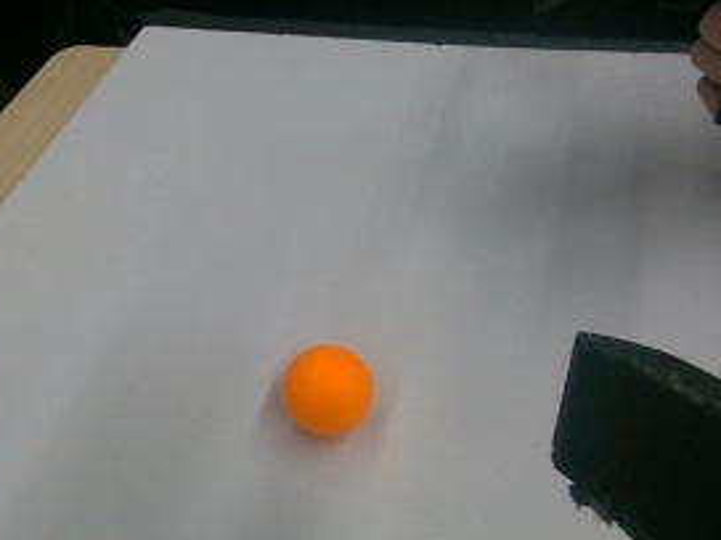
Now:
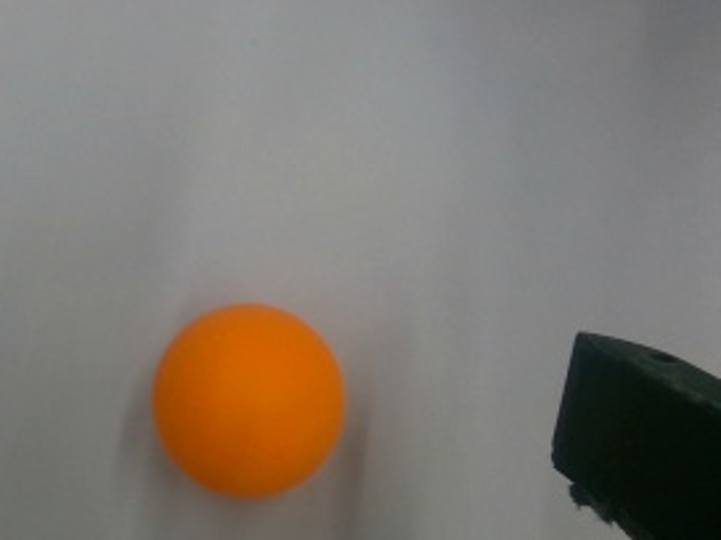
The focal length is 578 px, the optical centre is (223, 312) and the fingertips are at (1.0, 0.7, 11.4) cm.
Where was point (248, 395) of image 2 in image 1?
[324, 382]
